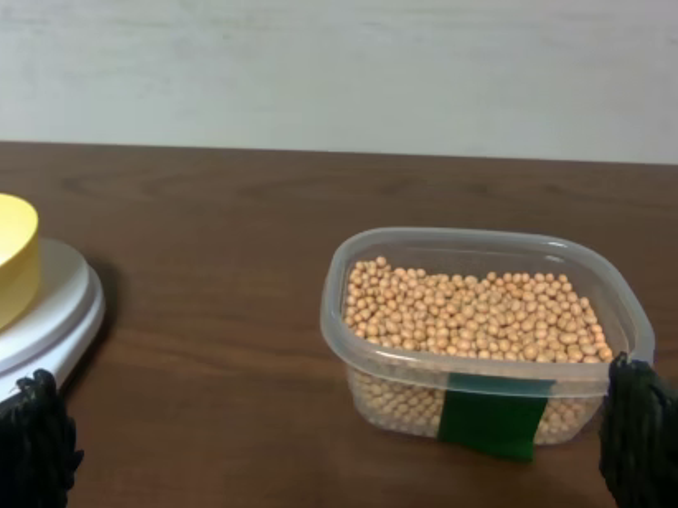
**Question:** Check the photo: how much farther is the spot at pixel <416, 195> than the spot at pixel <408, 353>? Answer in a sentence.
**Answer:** The additional distance from the camera to the spot at pixel <416, 195>, beyond the spot at pixel <408, 353>, is 0.283m.

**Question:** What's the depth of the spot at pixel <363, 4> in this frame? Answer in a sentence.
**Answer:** As far as I can tell, the spot at pixel <363, 4> is 0.529m from the camera.

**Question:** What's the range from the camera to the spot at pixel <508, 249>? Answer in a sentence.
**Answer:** Looking through the camera, the spot at pixel <508, 249> is about 0.328m away.

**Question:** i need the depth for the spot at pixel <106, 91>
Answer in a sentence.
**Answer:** As far as I can tell, the spot at pixel <106, 91> is 0.595m from the camera.

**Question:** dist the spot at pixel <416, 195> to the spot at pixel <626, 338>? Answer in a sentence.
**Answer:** The spot at pixel <626, 338> lies at a distance from the spot at pixel <416, 195> of about 0.288m.

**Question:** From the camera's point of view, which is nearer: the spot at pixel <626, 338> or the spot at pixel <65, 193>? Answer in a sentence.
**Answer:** Of the spot at pixel <65, 193> and the spot at pixel <626, 338>, the one nearer the lens is the spot at pixel <626, 338>.

